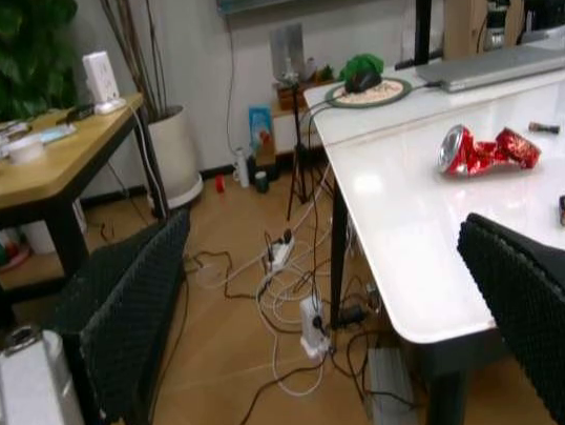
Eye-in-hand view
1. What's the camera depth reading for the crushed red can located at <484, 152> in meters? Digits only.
0.45
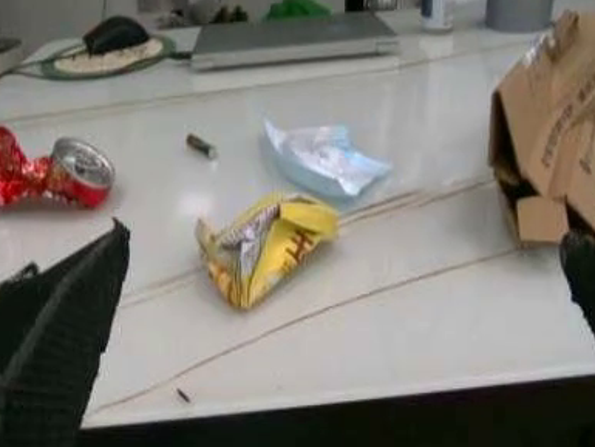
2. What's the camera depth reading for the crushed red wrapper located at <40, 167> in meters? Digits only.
0.44
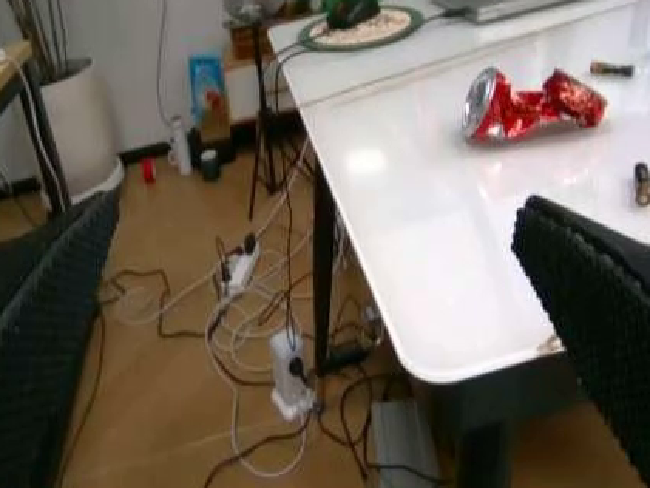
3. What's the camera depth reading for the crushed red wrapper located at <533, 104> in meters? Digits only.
0.49
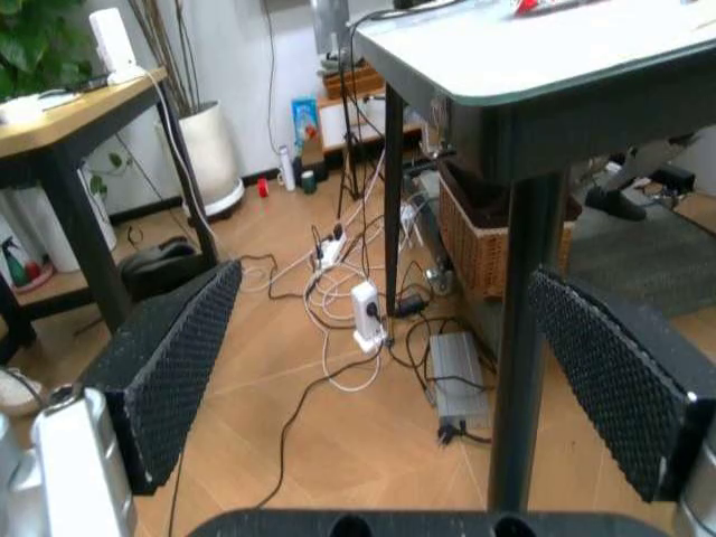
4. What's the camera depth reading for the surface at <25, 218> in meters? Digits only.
2.09
